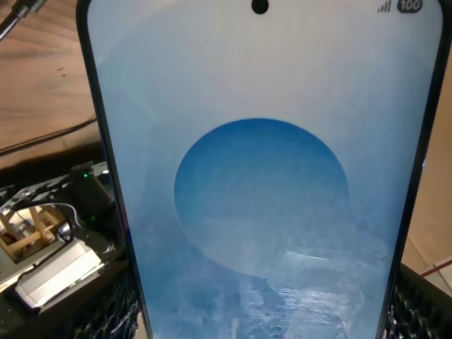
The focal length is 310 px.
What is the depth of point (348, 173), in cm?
7.5
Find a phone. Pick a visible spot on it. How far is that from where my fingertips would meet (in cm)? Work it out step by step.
Where the fingertips would meet: at (262, 278), depth ~ 9.5 cm
Phone: at (266, 97), depth ~ 6.9 cm
Ahead = object depth - fingertip depth = 6.9 - 9.5 = -2.6 cm
Right of the fingertips ~ 0.1 cm
Down from the fingertips ~ -5.0 cm
Total distance = sqrt(ahead**2 + right**2 + down**2) = sqrt((-2.6)**2 + 0.1**2 + (-5.0)**2) = 5.6 cm
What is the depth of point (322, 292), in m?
0.088
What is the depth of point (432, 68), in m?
0.065
